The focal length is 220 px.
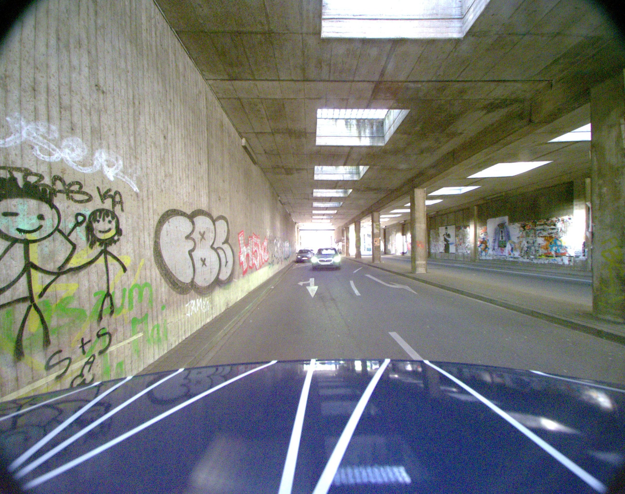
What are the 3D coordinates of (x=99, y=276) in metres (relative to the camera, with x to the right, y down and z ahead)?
(-2.14, 0.27, 2.20)

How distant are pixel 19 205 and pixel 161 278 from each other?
5.47 feet

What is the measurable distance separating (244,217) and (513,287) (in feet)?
32.3

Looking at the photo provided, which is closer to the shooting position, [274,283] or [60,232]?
[60,232]

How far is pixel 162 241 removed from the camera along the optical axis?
10.5ft

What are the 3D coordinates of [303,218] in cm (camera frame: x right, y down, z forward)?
(-121, -362, 2559)

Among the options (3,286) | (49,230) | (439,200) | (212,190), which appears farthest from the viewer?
(439,200)

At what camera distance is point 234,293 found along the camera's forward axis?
5.99m

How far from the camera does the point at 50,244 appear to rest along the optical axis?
1801 millimetres

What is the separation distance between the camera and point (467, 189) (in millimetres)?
14185

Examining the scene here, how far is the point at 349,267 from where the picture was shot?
16681mm

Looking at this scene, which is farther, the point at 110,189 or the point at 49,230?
the point at 110,189

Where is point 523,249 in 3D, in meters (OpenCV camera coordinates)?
(13.19, 0.01, 13.82)

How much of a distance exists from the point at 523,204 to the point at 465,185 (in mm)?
5098

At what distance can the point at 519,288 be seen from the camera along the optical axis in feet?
25.3

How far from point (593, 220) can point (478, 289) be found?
3848mm

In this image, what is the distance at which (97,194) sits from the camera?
2209 mm

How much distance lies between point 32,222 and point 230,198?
427 centimetres

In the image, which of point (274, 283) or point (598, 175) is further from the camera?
point (274, 283)

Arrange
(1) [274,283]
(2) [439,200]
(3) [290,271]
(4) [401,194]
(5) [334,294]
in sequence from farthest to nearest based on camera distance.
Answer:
(2) [439,200] > (3) [290,271] > (4) [401,194] > (1) [274,283] > (5) [334,294]

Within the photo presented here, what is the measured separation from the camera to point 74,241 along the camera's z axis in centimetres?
198

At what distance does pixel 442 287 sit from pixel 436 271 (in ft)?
19.5

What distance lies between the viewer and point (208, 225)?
4.60 m
